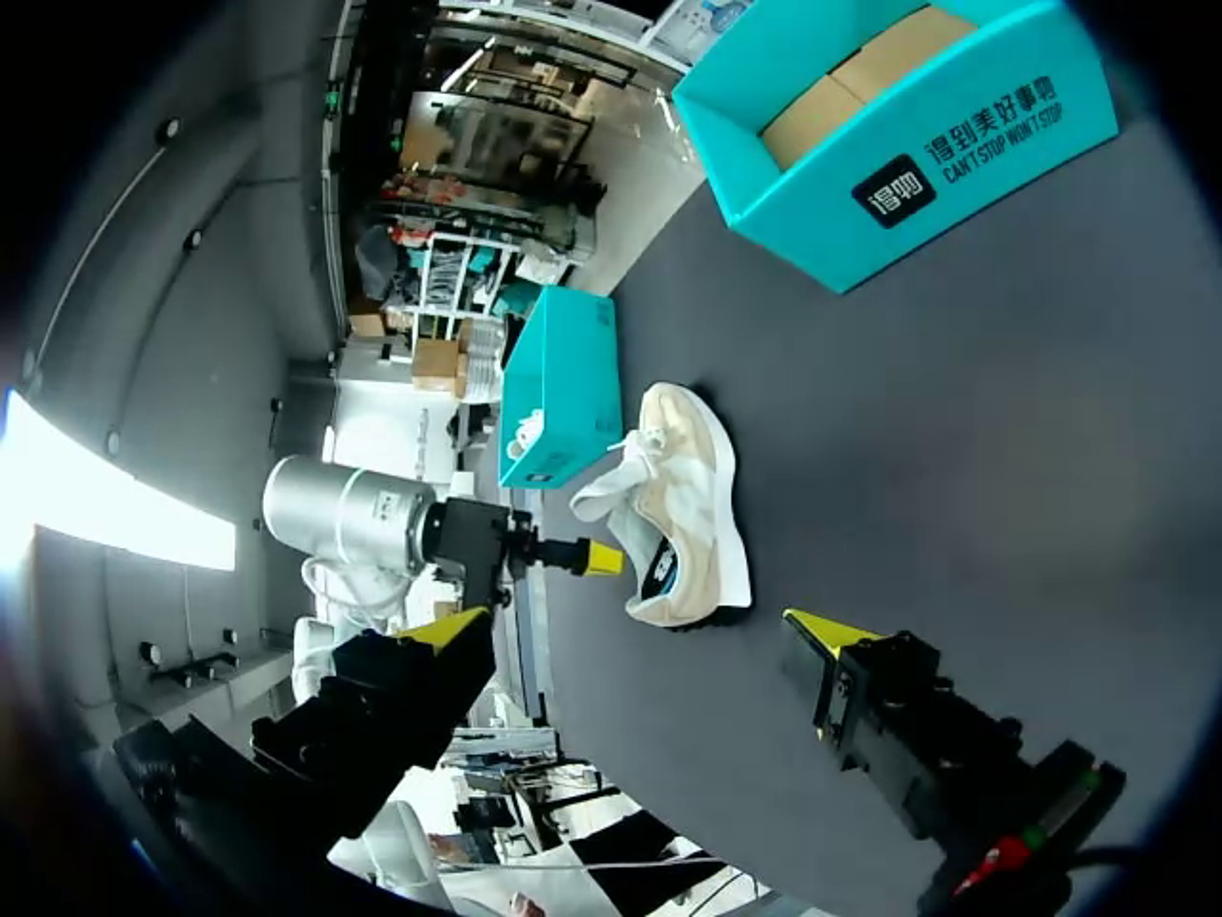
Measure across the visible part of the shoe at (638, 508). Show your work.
Actual span ≈ 16.0 cm
Opposite edges: (576, 516), (730, 498)
Span in pixels = √((730 - 576)² + (516 - 498)²) = 155 px
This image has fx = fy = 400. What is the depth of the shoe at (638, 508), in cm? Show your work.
Distance from the camera = focal length × actual span / span in pixels = 400 × 16.0 / 155 = 41.3 cm
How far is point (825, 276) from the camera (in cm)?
28.7
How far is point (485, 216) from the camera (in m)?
2.661
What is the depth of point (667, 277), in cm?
57.4
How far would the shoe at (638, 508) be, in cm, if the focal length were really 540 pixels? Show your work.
Distance from the camera = focal length × actual span / span in pixels = 540 × 16.0 / 155 = 55.7 cm
